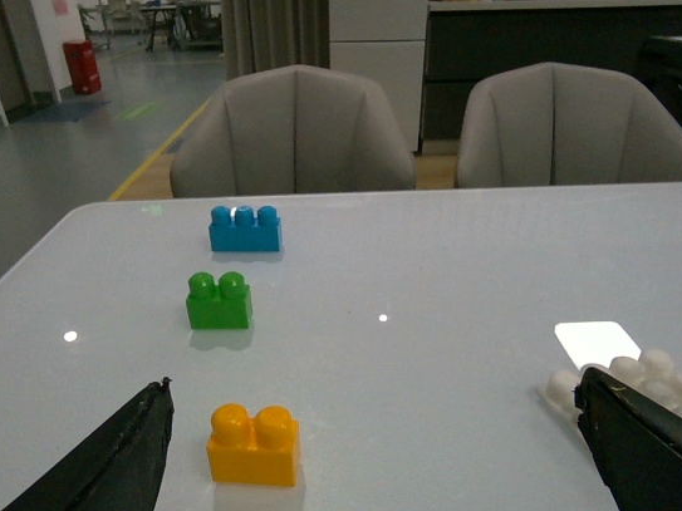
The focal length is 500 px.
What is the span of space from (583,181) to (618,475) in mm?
1091

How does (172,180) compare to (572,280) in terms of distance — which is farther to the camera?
(172,180)

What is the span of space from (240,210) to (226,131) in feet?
1.298

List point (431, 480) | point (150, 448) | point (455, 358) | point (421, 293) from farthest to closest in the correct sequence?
point (421, 293), point (455, 358), point (431, 480), point (150, 448)

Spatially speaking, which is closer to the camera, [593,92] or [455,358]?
[455,358]

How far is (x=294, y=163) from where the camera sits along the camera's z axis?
3.416 feet

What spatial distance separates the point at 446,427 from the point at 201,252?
0.429m

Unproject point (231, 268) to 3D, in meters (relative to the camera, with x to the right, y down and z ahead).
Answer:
(-0.146, 0.017, 0.664)

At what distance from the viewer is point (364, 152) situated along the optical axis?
3.283ft

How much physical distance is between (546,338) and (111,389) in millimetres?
438

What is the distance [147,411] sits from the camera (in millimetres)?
86

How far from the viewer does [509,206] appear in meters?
0.858

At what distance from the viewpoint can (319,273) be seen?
0.650m

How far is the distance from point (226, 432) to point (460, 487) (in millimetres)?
176

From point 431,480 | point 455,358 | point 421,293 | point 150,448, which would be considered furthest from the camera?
point 421,293

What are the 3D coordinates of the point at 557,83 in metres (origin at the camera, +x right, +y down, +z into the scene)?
(0.441, -0.352, 1.053)

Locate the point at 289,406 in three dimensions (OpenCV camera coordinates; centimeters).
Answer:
(-4.6, 13.4, 44.0)

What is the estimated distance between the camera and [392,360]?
497mm

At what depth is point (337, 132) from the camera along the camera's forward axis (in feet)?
3.325

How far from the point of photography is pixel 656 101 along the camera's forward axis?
1021 mm

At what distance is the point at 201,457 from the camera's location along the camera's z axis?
38.5 centimetres

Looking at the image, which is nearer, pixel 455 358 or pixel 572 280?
pixel 455 358

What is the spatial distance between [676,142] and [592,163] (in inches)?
5.69
